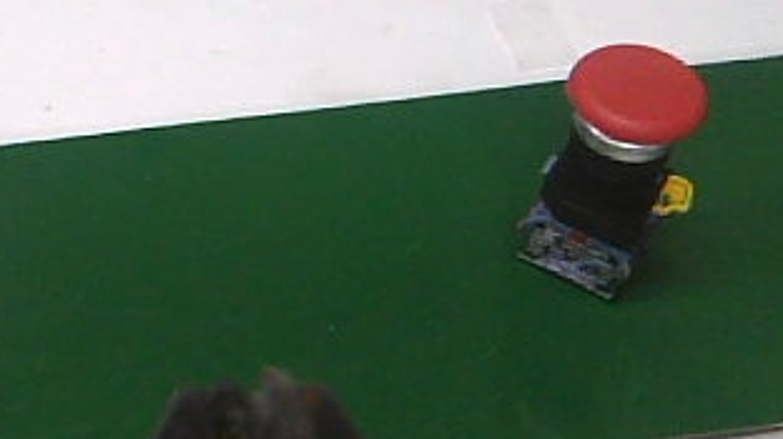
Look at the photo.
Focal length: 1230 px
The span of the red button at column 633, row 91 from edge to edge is 0.037 m.
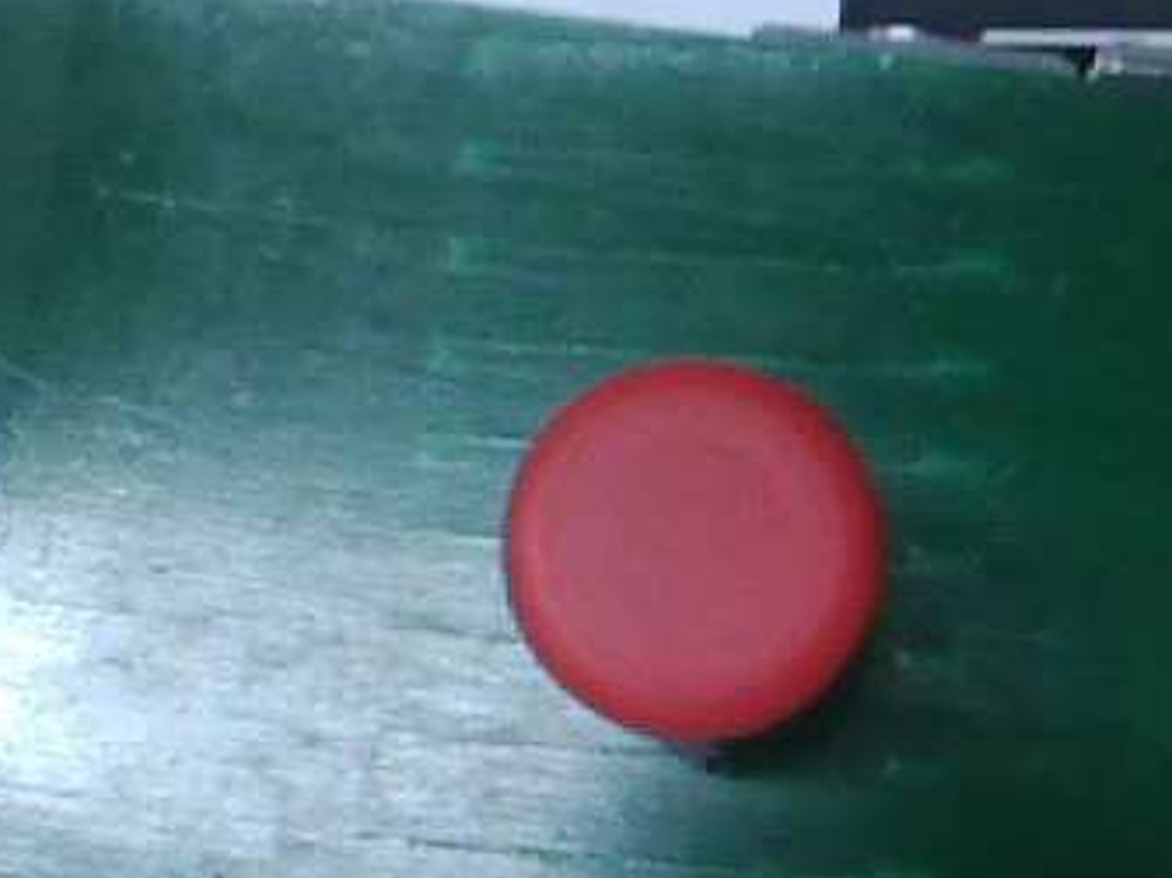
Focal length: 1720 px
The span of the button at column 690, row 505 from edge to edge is 0.038 m.
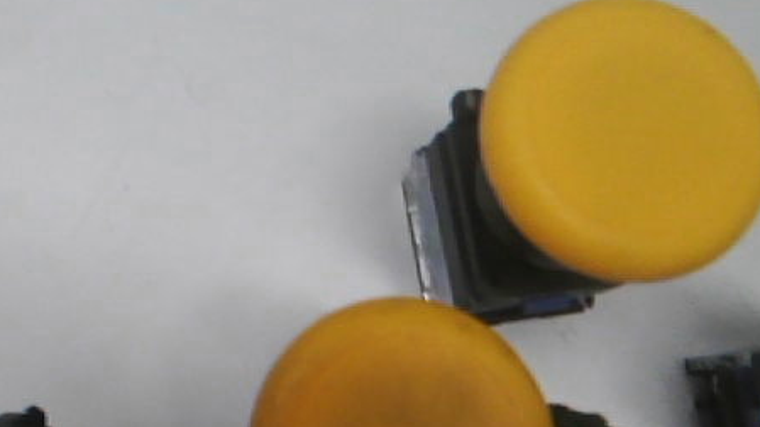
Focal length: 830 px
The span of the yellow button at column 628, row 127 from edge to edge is 0.039 m.
